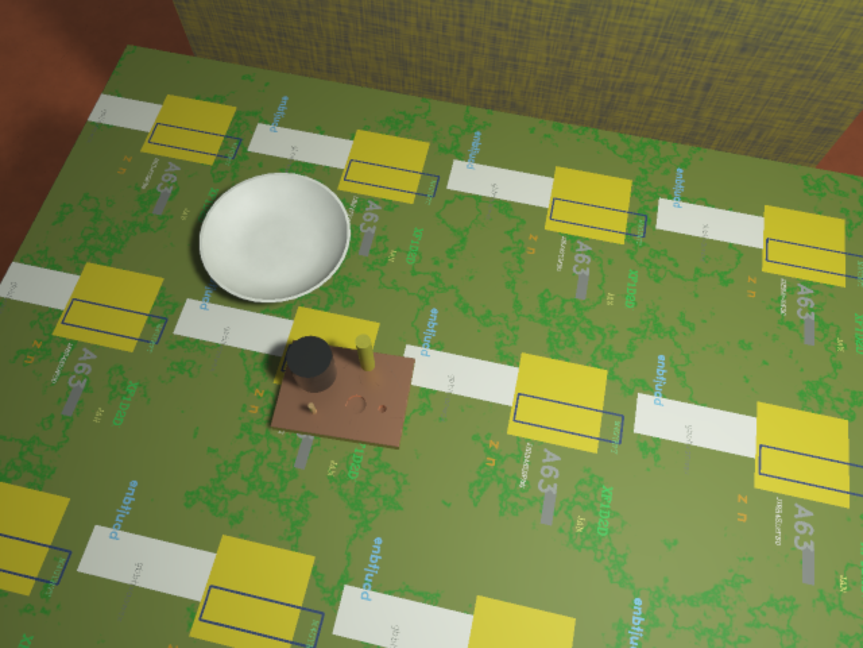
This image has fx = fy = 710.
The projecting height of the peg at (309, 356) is 4 centimeters.
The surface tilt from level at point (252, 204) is 34°.
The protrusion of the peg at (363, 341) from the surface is 6 centimeters.
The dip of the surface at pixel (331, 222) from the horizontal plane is 37°.
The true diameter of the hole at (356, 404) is 2 centimeters.
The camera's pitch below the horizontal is 66°.
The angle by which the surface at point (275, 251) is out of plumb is 90°.
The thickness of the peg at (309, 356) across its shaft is 4 centimeters.
